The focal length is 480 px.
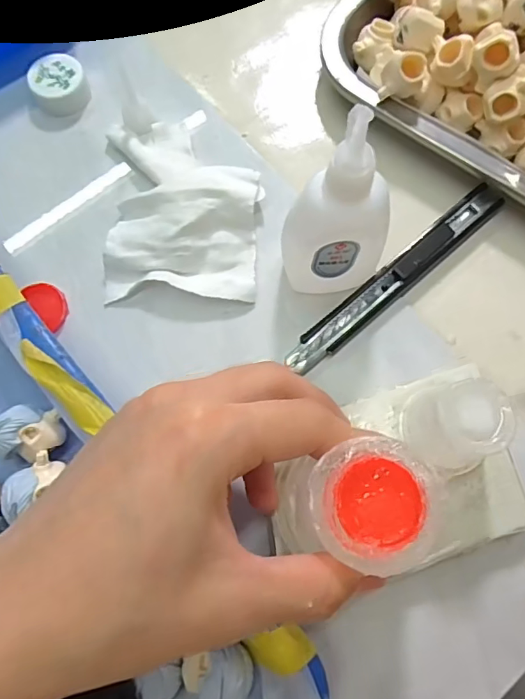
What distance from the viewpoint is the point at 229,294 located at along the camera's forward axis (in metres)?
0.224

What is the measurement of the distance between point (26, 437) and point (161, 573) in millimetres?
105

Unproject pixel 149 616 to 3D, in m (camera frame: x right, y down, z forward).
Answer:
(-0.027, 0.064, 0.114)

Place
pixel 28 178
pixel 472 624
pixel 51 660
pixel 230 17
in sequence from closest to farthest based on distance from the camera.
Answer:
pixel 51 660, pixel 472 624, pixel 28 178, pixel 230 17

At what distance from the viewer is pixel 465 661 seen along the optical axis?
189mm

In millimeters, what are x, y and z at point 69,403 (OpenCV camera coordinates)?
(-76, 21, 188)

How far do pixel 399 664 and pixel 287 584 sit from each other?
0.315ft

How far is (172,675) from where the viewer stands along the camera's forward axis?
6.80 inches

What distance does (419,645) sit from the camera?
0.191m

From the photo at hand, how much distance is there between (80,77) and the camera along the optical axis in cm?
25.3

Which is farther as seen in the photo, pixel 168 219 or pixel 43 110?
pixel 43 110

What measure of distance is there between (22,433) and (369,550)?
140 mm

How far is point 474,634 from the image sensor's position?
0.192m

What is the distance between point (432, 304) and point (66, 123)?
0.215 metres

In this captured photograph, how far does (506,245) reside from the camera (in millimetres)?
237

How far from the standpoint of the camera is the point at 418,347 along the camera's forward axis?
0.743ft

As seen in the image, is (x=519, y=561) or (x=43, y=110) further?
(x=43, y=110)

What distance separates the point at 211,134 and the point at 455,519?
219 millimetres

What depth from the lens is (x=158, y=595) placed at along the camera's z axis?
115mm

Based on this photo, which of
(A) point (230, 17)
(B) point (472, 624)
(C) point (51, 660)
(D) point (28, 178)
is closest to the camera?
(C) point (51, 660)

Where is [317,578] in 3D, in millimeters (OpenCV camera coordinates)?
(16, 65, 136)

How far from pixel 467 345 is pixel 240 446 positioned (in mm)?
144

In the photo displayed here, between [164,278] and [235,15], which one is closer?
[164,278]
